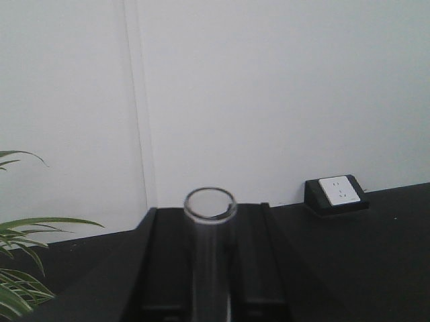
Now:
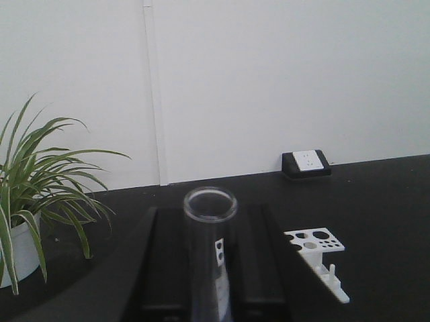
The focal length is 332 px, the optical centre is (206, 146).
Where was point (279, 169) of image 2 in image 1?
[301, 200]
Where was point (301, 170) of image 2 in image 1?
[332, 204]
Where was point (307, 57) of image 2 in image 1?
[338, 58]
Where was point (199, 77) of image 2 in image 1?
[199, 86]
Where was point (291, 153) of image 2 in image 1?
[317, 181]
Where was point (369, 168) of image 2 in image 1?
[414, 196]
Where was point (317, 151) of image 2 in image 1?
[348, 176]
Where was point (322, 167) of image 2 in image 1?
[358, 199]
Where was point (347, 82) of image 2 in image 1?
[387, 90]
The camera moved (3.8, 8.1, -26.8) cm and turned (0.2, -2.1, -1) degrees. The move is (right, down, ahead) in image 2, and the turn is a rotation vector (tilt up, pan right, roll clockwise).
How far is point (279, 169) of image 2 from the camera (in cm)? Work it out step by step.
Match in image 1: (301, 200)
Lens distortion: small
Corrected for the turn = (301, 200) rotated by (-0.2, 2.1, 1) degrees = (313, 204)
Parallax in y = 204 − 169 = 35 px
Pixels from centre = 204 − 146 = 58 px
Depth = (focal length × move down − pixels from centre × move ahead) ÷ parallax = (332 × 8.1 − 58 × (-26.8)) ÷ 35 = (2689.2 − (-1554.4)) ÷ 35 = 4243.6 ÷ 35 = 121.2 cm
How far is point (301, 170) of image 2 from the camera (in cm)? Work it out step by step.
Match in image 1: (332, 204)
Lens distortion: small
Corrected for the turn = (332, 204) rotated by (-0.2, 2.1, 1) degrees = (345, 208)
Parallax in x = 345 − 301 = 44 px
Pixels from centre = 345 − 206 = 139 px
Depth = (focal length × move right − pixels from centre × move ahead) ÷ parallax = (332 × 3.8 − 139 × (-26.8)) ÷ 44 = (1261.6 − (-3725.2)) ÷ 44 = 4986.8 ÷ 44 = 113.3 cm
